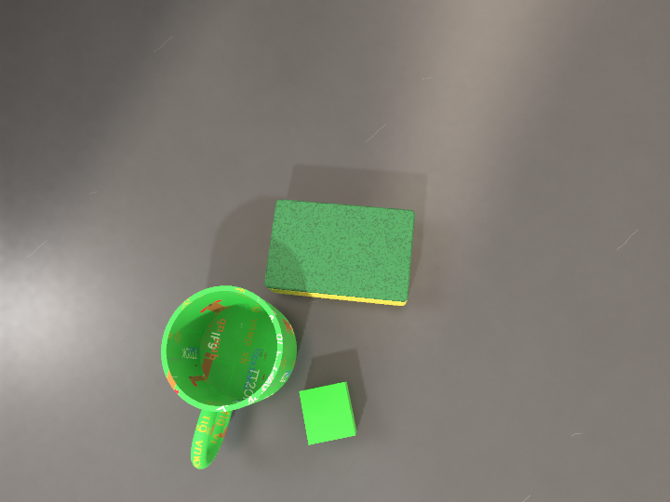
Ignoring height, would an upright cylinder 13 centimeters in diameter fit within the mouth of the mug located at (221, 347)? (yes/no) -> no
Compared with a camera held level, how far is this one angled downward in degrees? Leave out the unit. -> 76
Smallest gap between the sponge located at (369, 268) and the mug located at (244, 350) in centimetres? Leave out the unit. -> 1
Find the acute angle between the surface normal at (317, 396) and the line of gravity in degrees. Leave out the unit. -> 0
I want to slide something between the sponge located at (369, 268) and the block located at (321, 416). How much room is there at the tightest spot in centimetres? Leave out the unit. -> 6
